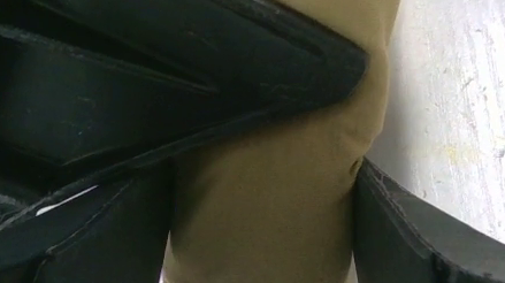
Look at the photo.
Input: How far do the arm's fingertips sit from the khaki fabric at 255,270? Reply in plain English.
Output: The khaki fabric at 255,270 sits 3.4 cm from the gripper's fingertips.
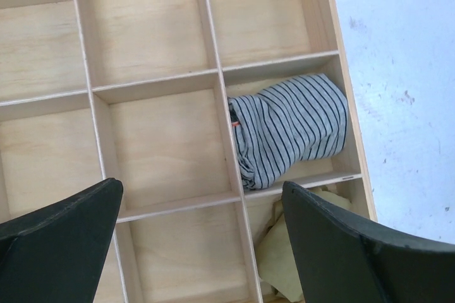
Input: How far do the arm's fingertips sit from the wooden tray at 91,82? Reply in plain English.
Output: The wooden tray at 91,82 sits 14.5 cm from the gripper's fingertips.
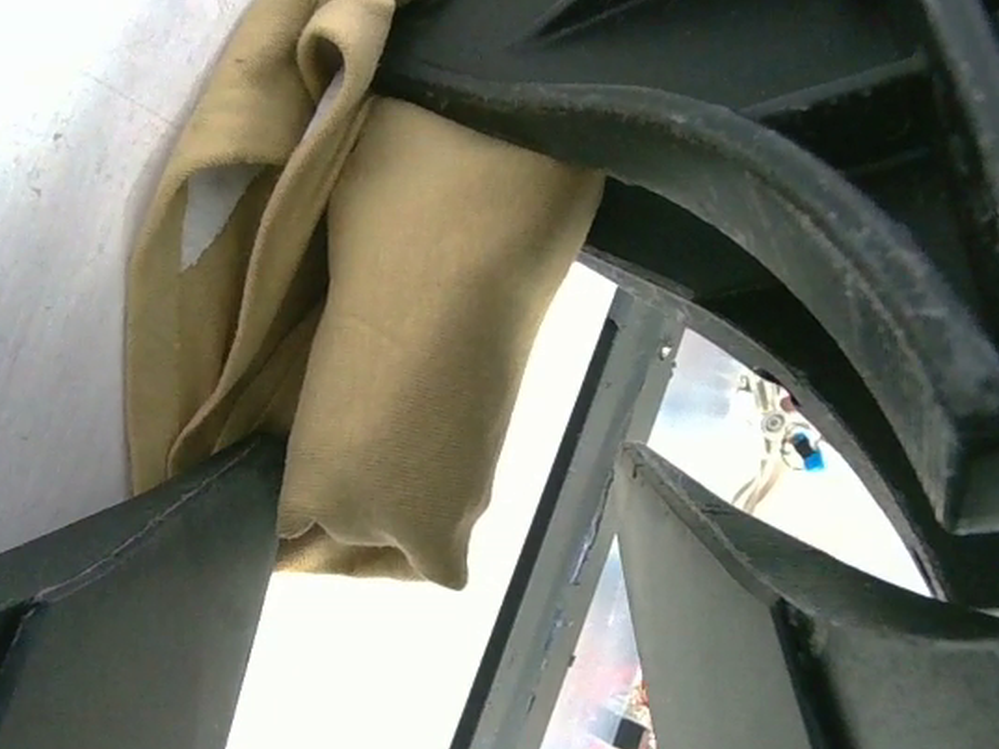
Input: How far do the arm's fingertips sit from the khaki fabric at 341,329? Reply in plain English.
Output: The khaki fabric at 341,329 sits 4.6 cm from the gripper's fingertips.
